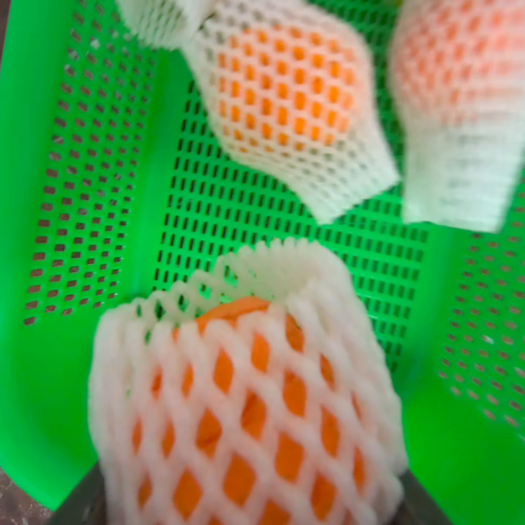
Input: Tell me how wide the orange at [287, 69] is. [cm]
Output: Side to side, the width of the orange at [287, 69] is about 6.5 centimetres.
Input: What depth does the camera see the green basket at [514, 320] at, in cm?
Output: The green basket at [514, 320] appears at a camera distance of 16.7 centimetres.
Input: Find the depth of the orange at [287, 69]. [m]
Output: Seen from the camera, the orange at [287, 69] lies at a depth of 0.160 metres.
